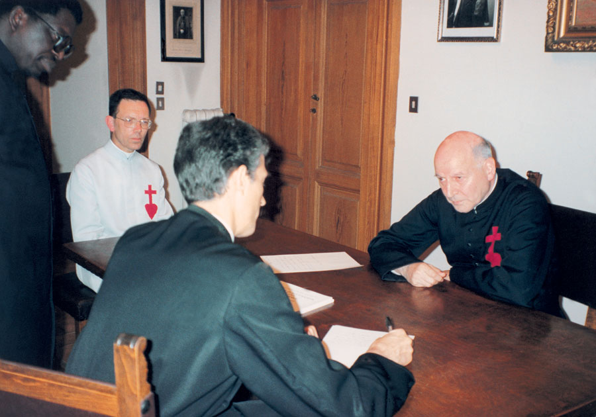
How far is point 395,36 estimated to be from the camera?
12.5ft

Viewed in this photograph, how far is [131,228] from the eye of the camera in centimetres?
132

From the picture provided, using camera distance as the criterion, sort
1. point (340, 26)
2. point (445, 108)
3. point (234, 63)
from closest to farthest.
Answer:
1. point (445, 108)
2. point (340, 26)
3. point (234, 63)

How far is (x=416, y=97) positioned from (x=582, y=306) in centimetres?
155

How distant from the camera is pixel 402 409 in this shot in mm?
1222

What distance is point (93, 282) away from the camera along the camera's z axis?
2.77 m

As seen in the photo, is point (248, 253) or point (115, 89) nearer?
point (248, 253)

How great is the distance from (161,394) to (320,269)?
1.08m

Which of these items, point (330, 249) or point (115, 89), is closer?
point (330, 249)

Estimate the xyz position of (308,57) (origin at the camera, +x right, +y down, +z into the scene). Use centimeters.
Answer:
(8, -113, 447)

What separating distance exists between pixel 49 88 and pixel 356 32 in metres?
2.98

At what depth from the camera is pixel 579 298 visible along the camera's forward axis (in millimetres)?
2137

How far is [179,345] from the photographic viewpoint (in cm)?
108

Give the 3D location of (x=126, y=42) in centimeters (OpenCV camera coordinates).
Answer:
(-132, -128, 458)

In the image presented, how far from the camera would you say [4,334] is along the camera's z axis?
4.88 ft

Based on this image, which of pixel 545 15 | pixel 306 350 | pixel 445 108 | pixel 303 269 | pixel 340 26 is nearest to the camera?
pixel 306 350

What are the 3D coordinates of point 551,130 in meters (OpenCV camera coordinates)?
(1.30, -0.40, 3.04)

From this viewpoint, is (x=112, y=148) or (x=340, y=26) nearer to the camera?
(x=112, y=148)

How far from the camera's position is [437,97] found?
3596mm

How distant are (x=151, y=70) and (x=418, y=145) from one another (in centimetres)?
224

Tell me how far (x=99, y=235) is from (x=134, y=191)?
0.35 m

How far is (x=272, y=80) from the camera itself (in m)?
4.83

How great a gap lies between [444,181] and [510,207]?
0.90ft
